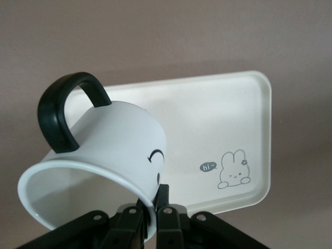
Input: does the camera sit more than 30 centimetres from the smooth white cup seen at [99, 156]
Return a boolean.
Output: False
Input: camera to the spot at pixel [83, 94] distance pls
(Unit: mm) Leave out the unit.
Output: 262
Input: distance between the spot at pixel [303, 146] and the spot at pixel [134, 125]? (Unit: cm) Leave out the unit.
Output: 33
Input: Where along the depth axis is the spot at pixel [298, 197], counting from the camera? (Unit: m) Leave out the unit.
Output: 0.37
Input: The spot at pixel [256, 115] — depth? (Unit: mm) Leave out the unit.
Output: 315
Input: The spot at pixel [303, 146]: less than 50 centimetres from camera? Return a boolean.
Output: True
